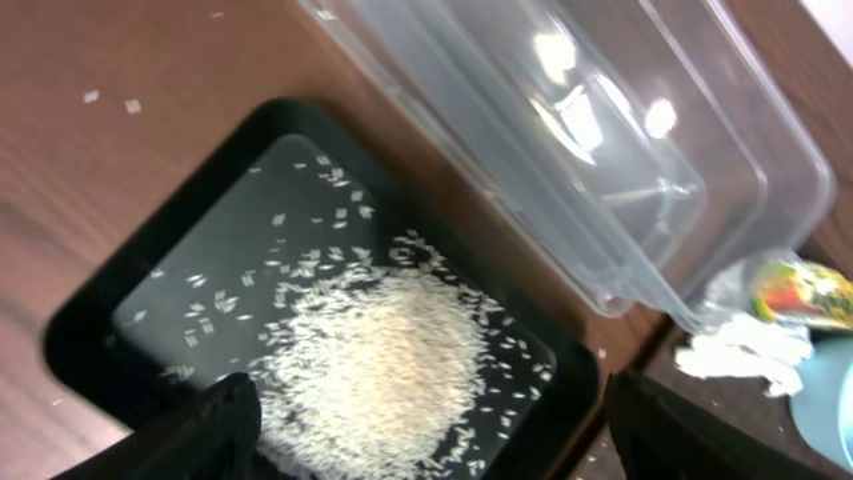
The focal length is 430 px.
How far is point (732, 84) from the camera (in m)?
0.254
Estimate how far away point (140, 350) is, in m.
0.247
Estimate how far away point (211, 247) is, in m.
0.257
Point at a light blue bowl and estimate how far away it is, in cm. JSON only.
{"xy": [821, 404], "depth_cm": 33.7}
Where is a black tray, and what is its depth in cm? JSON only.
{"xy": [108, 352], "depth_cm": 24.2}
